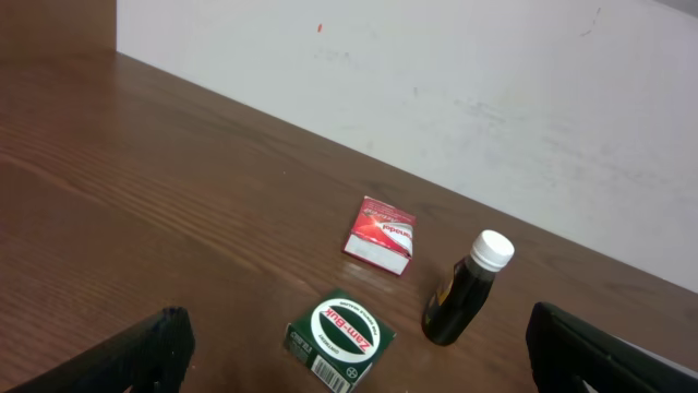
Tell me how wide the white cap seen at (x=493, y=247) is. 0.029 m.
